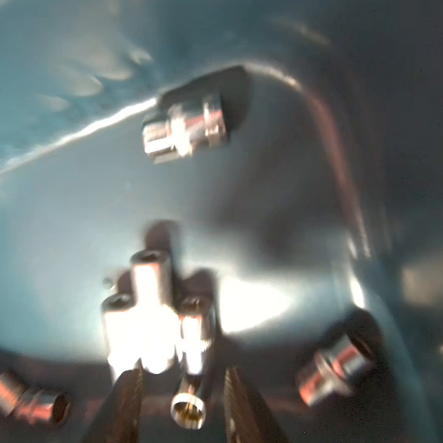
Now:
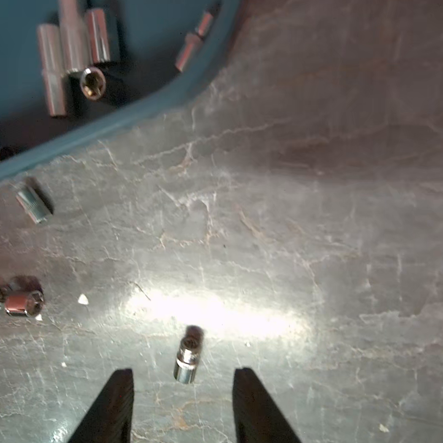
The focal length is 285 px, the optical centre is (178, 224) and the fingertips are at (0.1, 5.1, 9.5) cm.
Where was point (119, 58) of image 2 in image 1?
[213, 355]
